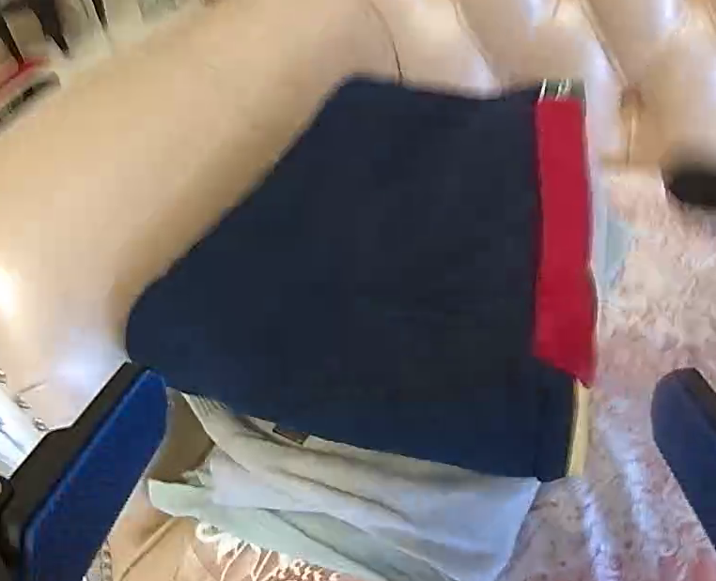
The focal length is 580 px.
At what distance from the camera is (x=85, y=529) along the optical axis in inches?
3.32

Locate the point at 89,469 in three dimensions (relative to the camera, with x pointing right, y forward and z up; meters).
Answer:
(-0.046, 0.088, -0.032)

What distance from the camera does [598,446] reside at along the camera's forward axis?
1.024ft

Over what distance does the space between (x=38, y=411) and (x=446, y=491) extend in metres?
0.231

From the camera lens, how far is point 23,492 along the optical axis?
0.077 metres

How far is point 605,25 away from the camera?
475mm

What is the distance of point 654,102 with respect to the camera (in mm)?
502

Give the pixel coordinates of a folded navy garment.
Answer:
(362, 267)

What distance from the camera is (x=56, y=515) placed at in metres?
0.077

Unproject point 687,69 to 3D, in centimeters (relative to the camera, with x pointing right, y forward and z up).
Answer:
(32.2, 46.9, 21.1)

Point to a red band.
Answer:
(565,232)

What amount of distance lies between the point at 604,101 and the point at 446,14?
181mm

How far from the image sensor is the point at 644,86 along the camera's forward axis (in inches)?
19.58

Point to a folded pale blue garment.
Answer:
(362, 522)

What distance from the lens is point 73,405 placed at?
30.6 cm
